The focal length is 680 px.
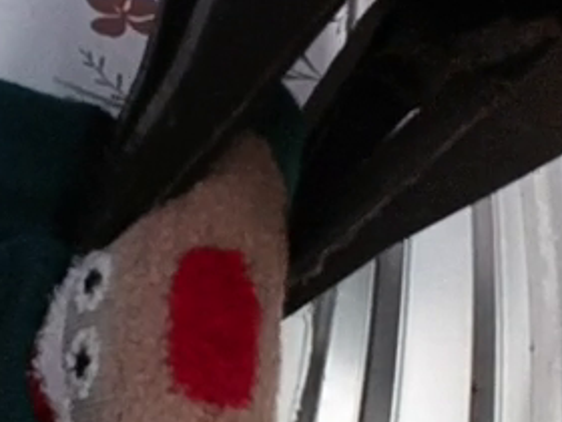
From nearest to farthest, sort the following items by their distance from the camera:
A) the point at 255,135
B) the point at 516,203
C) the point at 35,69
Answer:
the point at 255,135 < the point at 35,69 < the point at 516,203

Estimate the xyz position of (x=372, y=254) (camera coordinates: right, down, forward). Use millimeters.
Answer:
(14, 6, 101)

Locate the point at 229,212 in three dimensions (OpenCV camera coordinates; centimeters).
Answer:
(-0.7, 0.0, 9.0)

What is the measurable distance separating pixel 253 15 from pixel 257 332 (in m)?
0.039

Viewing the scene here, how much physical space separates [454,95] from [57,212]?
0.068 metres

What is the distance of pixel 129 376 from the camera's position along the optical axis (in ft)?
0.248

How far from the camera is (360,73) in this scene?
125 mm

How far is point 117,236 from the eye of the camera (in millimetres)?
90

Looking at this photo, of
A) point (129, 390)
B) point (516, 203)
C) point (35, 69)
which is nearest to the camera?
point (129, 390)

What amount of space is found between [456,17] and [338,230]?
0.039 m

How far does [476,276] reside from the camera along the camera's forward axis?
0.547 ft

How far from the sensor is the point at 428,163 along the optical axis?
0.307ft

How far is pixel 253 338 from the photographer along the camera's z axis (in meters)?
0.084

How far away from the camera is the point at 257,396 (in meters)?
0.081

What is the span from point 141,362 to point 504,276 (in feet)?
0.387

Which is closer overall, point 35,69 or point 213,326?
point 213,326

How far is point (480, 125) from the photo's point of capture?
3.60 inches

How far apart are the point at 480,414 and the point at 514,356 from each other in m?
0.019

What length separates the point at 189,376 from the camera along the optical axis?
77 mm

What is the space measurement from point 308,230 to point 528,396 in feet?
0.291

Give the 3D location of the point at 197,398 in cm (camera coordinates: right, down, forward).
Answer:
(-0.9, 2.1, 7.6)

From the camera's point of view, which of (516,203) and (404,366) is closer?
(404,366)
